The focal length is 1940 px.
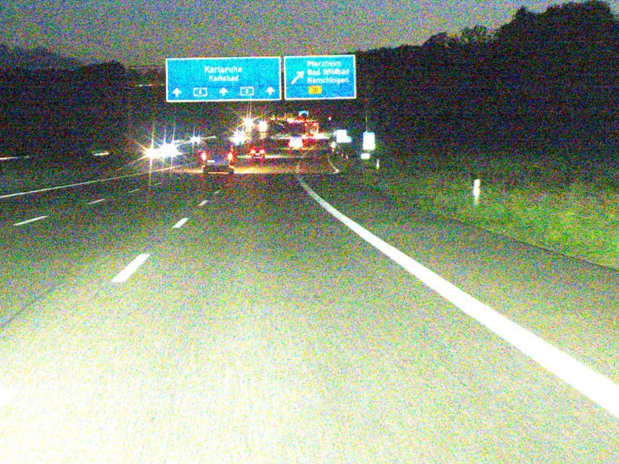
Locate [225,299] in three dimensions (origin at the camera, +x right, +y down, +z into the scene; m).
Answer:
(-0.90, 0.71, 20.62)

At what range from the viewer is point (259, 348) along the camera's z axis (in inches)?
605

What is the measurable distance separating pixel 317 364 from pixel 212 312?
4.68m

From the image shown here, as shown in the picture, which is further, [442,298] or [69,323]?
[442,298]

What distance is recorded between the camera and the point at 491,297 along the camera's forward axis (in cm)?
2141

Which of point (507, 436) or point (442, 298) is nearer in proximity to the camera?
point (507, 436)

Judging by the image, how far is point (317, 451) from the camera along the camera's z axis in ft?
33.3

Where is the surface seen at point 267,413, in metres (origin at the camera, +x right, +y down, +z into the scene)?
(-0.25, 1.08, 11.64)

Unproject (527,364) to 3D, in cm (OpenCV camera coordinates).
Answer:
(164, 98, 1465)

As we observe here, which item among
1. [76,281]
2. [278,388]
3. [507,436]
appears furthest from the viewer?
[76,281]

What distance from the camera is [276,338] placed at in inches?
645

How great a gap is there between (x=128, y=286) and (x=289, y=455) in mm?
12552

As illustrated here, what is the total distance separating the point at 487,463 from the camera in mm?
9811

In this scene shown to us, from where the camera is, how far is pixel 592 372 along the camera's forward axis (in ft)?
46.1

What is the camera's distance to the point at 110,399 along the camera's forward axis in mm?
12212

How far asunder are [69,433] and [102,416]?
2.32ft

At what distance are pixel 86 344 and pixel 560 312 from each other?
5.89 m

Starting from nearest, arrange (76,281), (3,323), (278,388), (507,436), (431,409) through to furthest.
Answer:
1. (507,436)
2. (431,409)
3. (278,388)
4. (3,323)
5. (76,281)

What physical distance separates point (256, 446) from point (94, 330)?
22.5 ft

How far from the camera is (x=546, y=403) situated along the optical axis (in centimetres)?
1222

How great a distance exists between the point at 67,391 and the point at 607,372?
4012mm

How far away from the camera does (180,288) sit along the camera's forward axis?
22.3m

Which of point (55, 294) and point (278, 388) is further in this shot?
point (55, 294)
